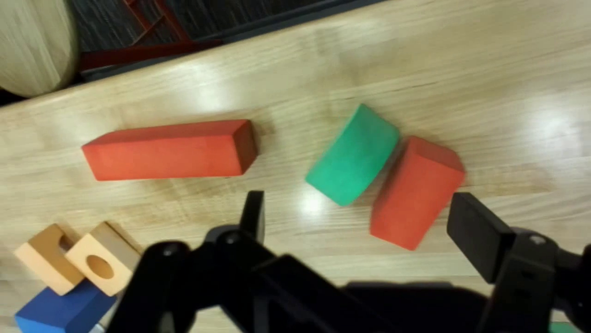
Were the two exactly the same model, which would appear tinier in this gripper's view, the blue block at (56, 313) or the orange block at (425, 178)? the blue block
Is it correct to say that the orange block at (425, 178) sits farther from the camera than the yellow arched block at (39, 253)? no
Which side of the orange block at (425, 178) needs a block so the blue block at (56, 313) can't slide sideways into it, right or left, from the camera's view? left
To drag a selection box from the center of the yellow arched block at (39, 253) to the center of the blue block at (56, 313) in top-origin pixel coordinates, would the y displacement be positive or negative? positive
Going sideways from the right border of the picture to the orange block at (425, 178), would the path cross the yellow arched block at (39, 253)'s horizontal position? no
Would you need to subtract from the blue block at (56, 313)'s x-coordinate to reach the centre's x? no
